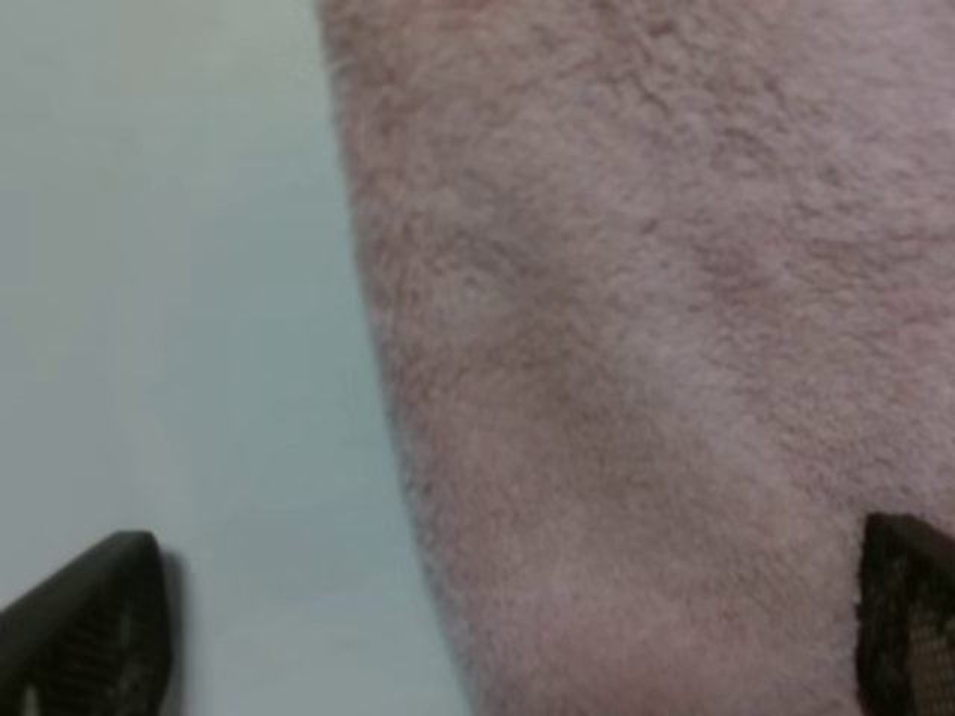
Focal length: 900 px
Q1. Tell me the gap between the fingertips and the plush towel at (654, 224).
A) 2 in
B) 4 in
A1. A

